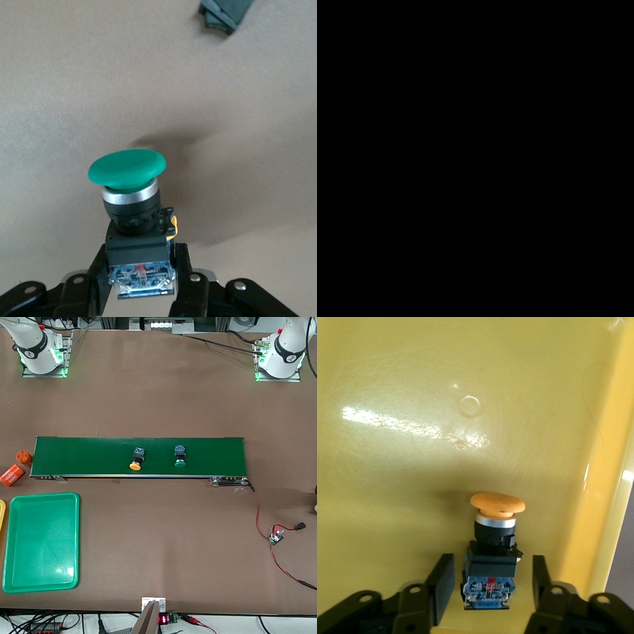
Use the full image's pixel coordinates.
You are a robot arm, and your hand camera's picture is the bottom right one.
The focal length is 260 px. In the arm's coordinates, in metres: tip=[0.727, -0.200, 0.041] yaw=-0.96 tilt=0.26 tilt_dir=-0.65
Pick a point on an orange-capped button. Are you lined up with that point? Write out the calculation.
Orange-capped button: at (495, 545)
Spot straight below the gripper: (491, 563)
Gap right in the picture: about 0.002 m
Gap up in the picture: about 0.012 m
Picture right, in the arm's axes = (cos(yaw), sin(yaw)) = (cos(-0.96), sin(-0.96)) = (0.574, -0.819)
Picture up, in the arm's axes = (-sin(yaw), cos(yaw)) = (0.819, 0.574)
Move = gap right * picture right + gap up * picture up = 0.002 * (0.574, -0.819) + 0.012 * (0.819, 0.574) = (0.011, 0.005) m
Target = tip + move = (0.727, -0.200) + (0.011, 0.005) = (0.738, -0.195) m
Length of the move = sqrt(0.011^2 + 0.005^2) = 0.012 m
Lined up (within 0.02 m)? 0.012 < 0.02, so yes
